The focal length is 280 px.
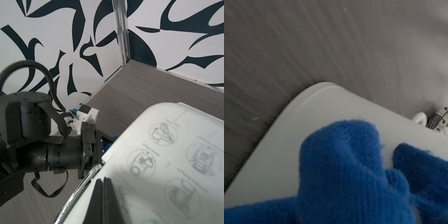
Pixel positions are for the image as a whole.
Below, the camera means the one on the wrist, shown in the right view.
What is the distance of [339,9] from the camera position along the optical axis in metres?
0.172

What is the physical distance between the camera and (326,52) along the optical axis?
0.178m

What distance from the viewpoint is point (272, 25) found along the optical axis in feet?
0.441

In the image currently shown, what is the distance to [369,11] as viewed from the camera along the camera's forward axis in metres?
0.204

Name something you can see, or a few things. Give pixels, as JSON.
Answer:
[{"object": "blue cloth", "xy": [355, 214]}]

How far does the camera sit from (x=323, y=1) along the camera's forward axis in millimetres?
157

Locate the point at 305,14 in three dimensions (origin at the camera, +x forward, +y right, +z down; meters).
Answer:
(0.149, -0.016, -0.050)

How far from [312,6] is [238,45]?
0.048m

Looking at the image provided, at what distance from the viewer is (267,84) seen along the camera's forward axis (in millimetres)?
147

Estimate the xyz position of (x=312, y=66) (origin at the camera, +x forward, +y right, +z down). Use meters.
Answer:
(0.171, -0.013, -0.027)

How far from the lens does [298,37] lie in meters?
0.152

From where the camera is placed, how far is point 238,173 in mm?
152
